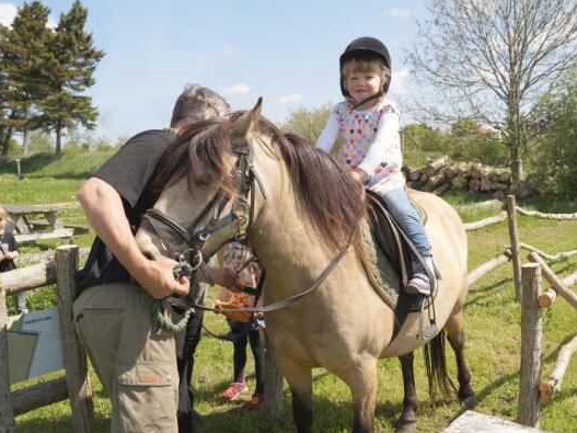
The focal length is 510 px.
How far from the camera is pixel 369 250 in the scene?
2.62 meters

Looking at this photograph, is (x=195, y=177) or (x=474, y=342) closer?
(x=195, y=177)

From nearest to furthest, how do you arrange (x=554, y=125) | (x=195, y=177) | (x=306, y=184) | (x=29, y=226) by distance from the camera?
(x=195, y=177) < (x=306, y=184) < (x=29, y=226) < (x=554, y=125)

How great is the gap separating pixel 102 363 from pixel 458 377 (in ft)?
9.93

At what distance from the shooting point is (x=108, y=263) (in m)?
2.21

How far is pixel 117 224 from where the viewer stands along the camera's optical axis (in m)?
1.83

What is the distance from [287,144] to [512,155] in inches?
638

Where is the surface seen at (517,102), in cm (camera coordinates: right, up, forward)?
(783, 390, 1698)

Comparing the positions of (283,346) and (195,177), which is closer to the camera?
(195,177)

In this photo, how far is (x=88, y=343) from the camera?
2.18 meters

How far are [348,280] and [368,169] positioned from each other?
0.62 metres

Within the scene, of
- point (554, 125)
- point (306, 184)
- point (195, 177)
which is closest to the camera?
point (195, 177)

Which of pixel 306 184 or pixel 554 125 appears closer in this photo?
pixel 306 184

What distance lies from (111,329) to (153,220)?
0.62 meters

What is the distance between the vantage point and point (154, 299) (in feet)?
6.90

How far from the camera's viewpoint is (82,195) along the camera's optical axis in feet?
6.18

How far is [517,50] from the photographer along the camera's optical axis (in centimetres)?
1696

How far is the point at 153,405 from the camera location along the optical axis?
6.90ft

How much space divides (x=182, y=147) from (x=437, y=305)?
2.00 metres

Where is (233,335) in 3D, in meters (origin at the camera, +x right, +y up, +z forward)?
(-0.44, -0.96, 4.10)

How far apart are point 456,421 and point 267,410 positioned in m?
2.34

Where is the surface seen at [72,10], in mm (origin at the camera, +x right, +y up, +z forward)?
(-15246, 14574, 36546)

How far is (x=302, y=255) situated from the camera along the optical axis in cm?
229
